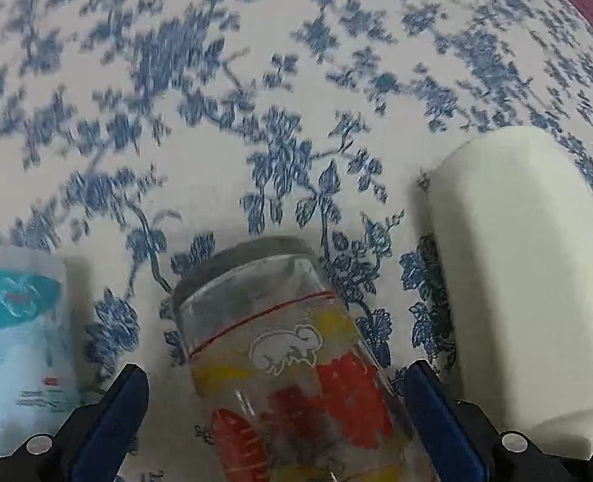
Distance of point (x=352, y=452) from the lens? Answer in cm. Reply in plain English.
Point (x=352, y=452) sits 8.2 cm from the camera.

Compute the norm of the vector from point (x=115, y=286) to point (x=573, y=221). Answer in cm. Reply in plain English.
Measured point to point, point (x=115, y=286) and point (x=573, y=221) are 18.0 cm apart.

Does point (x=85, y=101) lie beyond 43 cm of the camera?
Nope

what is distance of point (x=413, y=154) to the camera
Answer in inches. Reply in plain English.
The depth of point (x=413, y=154) is 7.6 in.

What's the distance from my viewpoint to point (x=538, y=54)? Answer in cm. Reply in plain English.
From where the picture was taken, point (x=538, y=54) is about 26.7 cm away.

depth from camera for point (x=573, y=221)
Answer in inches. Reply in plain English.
The distance between the lens and point (x=573, y=221) is 4.0 in.

